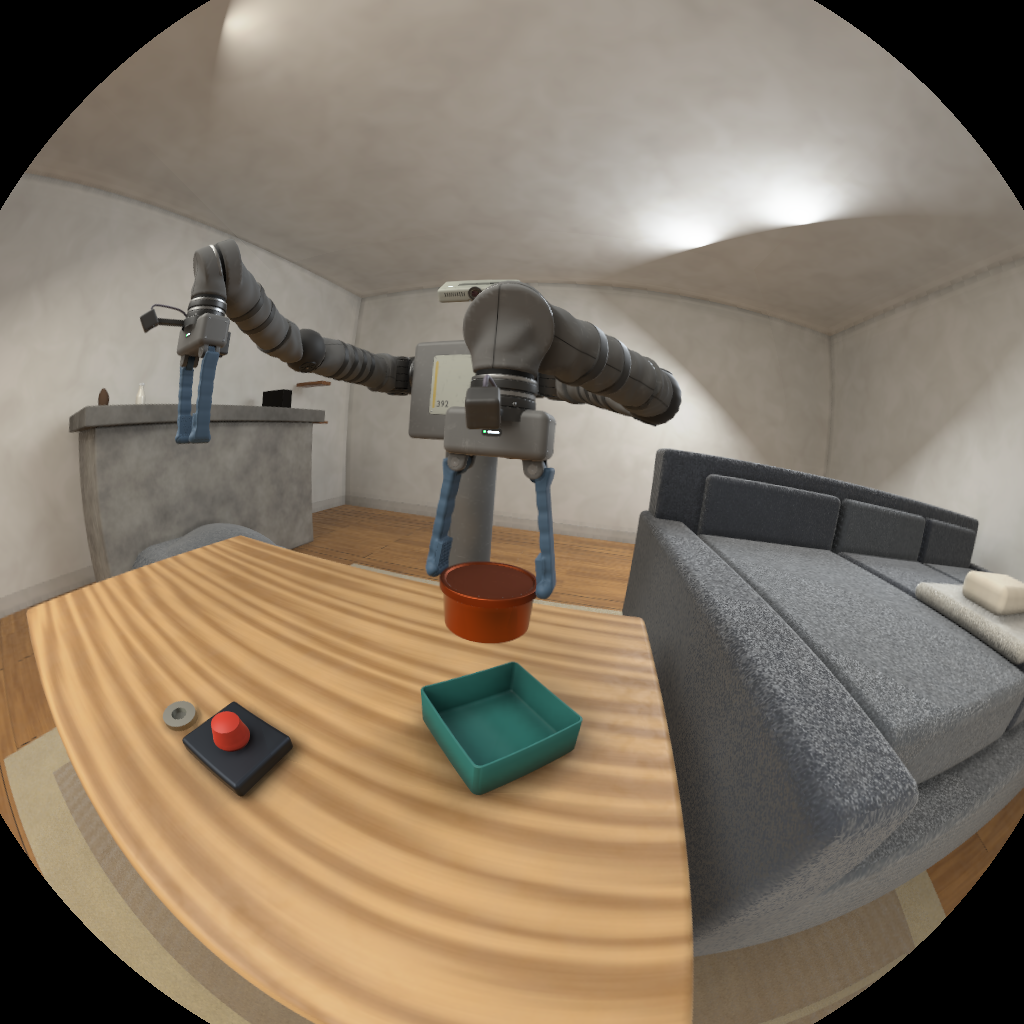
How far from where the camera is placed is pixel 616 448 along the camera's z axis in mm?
3846

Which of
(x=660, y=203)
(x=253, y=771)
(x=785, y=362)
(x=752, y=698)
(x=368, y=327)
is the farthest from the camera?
(x=368, y=327)

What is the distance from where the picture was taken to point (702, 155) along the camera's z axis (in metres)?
1.152

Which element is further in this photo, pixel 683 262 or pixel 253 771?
pixel 683 262

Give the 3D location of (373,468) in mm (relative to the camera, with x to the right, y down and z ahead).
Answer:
(-1865, -586, 4558)

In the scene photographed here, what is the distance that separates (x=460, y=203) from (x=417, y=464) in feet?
10.064

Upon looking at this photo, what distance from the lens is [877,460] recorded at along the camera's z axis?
226.4cm

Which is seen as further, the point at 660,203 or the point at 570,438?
the point at 570,438

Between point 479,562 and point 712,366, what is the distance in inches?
164.13

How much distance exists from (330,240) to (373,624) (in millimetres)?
3759

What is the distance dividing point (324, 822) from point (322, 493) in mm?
4670

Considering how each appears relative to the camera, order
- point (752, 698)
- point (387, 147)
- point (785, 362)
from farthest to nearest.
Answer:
point (785, 362) → point (387, 147) → point (752, 698)

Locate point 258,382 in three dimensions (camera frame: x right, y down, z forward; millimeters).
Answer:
(-2618, -1337, 2887)

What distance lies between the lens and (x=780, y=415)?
3.308m

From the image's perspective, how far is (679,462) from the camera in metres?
1.369

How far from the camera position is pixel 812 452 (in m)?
3.270

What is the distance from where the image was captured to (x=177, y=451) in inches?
60.50

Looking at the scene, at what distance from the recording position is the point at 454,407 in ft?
1.057

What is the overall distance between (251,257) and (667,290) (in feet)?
14.739

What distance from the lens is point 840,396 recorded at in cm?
287.1

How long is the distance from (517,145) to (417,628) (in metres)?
2.628

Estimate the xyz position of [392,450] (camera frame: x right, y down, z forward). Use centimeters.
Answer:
(-155.7, -80.1, 444.8)

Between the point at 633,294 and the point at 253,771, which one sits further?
the point at 633,294
